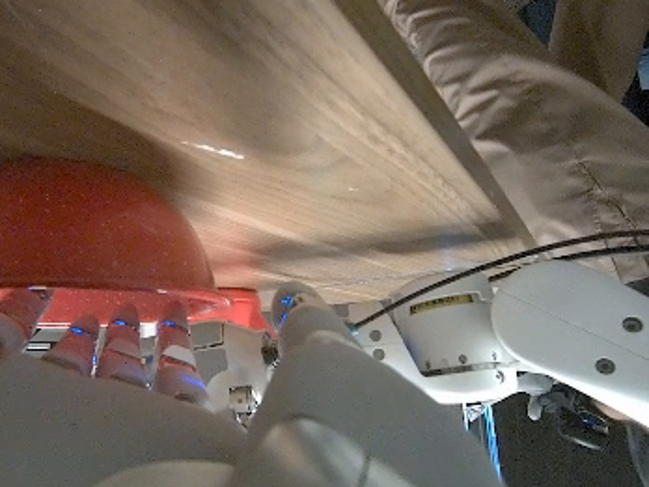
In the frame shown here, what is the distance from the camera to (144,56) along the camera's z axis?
108 millimetres

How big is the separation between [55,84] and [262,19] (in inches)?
2.50

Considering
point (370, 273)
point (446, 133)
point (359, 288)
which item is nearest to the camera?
point (446, 133)

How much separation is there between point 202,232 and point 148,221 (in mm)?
123

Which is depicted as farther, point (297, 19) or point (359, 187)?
point (359, 187)

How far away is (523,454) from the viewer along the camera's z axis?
1739mm

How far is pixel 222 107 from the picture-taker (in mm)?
137

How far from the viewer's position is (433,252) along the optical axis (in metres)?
0.405

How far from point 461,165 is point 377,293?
0.445 m

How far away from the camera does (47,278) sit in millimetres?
107

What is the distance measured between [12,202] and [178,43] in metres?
0.077

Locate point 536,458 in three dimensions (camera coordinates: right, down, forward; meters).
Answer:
(0.731, 0.730, 1.725)

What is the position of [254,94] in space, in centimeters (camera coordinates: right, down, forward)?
(-2.3, -4.4, 13.4)

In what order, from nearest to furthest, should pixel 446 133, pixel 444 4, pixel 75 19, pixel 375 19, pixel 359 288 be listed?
pixel 75 19 < pixel 375 19 < pixel 446 133 < pixel 359 288 < pixel 444 4

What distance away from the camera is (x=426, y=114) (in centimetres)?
16.9

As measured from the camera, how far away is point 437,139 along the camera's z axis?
186mm

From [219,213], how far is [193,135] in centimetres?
9.0

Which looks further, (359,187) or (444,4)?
(444,4)

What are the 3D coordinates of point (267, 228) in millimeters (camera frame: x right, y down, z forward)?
(-39, -9, 276)

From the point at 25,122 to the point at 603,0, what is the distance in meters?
1.164

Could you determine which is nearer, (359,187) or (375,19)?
(375,19)

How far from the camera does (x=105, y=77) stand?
0.112 metres

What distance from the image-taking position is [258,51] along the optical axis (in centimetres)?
11.6
